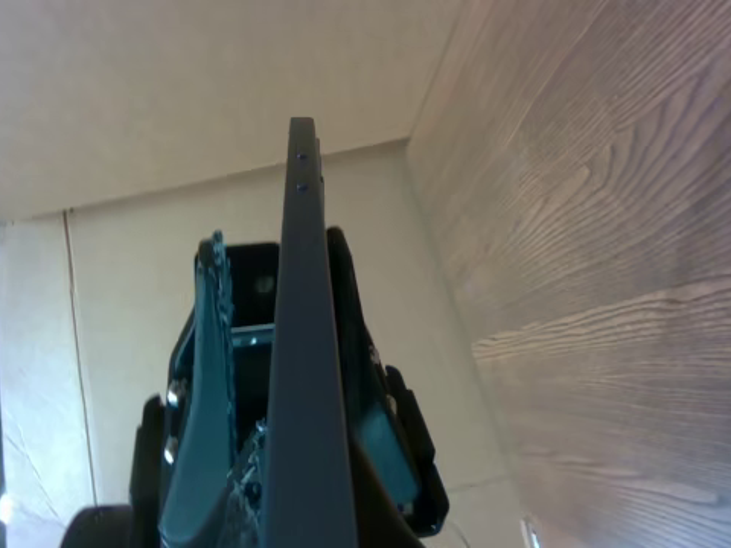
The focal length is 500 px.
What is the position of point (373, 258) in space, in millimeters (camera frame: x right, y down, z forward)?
(13, -30, 927)

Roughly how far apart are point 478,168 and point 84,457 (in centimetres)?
80.0

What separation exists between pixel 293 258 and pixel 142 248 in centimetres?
89.6

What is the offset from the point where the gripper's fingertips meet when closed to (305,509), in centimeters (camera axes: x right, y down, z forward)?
(0.2, -0.6, -3.4)

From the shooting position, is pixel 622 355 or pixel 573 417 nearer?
pixel 622 355

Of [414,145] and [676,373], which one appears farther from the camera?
[414,145]

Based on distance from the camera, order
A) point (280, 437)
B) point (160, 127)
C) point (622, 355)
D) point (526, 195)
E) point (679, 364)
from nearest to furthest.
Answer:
point (280, 437)
point (679, 364)
point (622, 355)
point (526, 195)
point (160, 127)

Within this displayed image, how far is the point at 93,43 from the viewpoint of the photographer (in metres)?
0.476

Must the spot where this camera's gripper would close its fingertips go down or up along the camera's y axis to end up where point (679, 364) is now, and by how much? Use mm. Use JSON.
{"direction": "down", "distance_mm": 37}

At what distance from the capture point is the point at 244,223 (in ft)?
3.006

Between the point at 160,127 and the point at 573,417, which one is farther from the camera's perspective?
the point at 160,127

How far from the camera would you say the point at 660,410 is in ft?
1.486

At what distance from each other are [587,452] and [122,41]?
684 mm

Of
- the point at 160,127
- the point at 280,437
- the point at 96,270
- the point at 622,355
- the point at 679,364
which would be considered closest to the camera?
the point at 280,437

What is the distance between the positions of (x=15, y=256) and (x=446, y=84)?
2.710 ft

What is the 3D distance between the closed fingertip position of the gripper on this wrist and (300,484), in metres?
0.033

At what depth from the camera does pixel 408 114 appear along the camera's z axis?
0.819 m

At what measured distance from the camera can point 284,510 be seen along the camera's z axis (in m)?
0.060

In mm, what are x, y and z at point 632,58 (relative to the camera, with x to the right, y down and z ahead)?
(194, -157, 376)

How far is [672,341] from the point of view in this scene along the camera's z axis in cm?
41.6

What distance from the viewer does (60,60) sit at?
19.06 inches

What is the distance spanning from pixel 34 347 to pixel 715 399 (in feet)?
3.210

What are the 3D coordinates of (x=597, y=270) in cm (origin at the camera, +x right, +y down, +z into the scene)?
(21.6, -0.4, 48.4)

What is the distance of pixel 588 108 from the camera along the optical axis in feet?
1.432

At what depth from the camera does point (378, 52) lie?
63.1 centimetres

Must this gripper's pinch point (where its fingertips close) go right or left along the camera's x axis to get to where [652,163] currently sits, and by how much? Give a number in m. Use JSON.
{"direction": "right", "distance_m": 0.221}

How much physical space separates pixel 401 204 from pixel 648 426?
1.903ft
